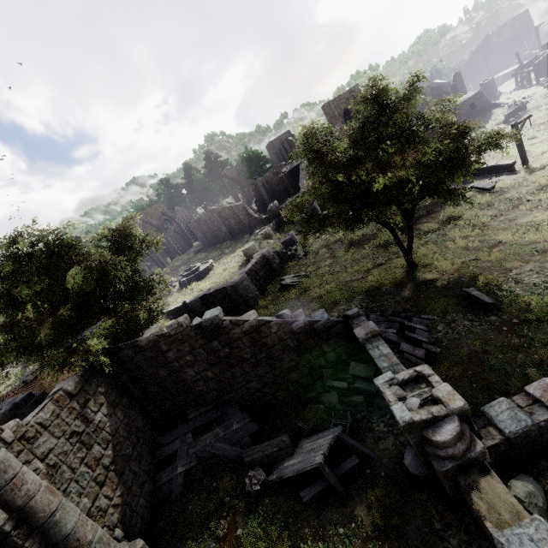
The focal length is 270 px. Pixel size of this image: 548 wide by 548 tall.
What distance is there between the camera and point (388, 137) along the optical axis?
12.9 meters

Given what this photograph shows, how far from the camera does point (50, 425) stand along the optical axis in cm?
764

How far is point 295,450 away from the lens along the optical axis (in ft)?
29.0

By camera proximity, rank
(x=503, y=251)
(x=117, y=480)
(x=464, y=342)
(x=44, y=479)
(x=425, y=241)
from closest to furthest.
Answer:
1. (x=44, y=479)
2. (x=117, y=480)
3. (x=464, y=342)
4. (x=503, y=251)
5. (x=425, y=241)

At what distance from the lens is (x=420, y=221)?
20.0 meters

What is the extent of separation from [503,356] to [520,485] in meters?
4.54

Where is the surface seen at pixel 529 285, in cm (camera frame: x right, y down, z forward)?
(1023, 46, 1097)

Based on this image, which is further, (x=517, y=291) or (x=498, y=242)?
(x=498, y=242)

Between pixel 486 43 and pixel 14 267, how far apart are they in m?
106

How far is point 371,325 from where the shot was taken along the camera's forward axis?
379 inches

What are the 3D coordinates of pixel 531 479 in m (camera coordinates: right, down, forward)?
(5.51, 4.39, 5.87)

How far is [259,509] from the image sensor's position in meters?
7.84

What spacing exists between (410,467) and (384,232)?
16.6 m

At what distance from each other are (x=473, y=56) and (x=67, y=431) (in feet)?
344

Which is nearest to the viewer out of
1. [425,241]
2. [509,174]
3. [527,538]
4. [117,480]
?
[527,538]

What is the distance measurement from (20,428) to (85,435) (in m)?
1.88

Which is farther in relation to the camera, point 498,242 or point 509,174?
point 509,174

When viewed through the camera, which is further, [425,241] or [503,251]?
[425,241]

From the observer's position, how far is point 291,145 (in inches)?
1983

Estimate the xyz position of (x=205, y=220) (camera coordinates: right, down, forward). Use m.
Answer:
(-11.05, -8.58, 43.91)

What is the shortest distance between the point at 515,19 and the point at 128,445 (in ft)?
327

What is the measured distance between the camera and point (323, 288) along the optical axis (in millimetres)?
18047

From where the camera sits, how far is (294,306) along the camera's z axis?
1816 centimetres
